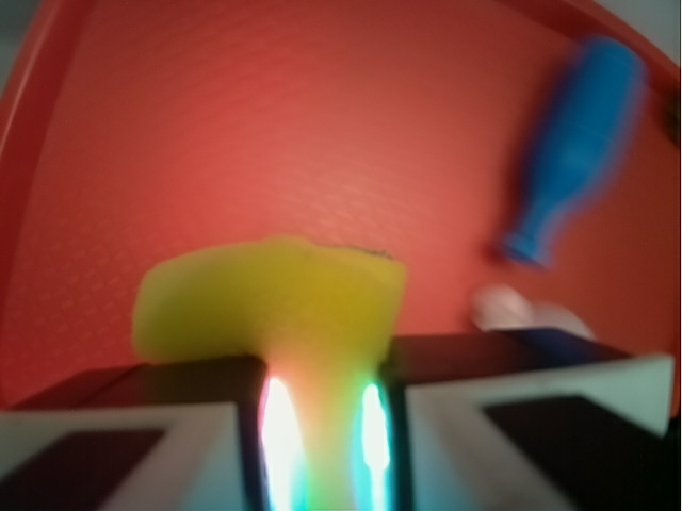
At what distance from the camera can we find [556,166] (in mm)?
157

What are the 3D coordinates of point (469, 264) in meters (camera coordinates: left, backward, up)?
(-0.072, -0.172, -0.002)

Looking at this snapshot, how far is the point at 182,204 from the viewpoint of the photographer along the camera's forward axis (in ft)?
0.53

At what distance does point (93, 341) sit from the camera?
0.16m

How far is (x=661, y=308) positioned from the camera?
18.4 cm

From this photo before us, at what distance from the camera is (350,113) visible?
16.6cm

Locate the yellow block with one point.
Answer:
(271, 309)

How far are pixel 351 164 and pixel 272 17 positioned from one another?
0.261ft

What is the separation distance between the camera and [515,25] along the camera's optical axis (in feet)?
0.56

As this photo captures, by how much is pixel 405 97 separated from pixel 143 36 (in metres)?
0.13

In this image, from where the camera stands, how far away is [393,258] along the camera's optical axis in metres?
0.17

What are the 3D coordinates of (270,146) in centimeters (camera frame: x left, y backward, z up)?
(2.5, -16.3, 5.3)

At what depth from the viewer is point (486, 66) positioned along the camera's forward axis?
0.557 ft

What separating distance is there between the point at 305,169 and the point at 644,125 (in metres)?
0.20

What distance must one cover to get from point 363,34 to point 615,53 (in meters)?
0.13
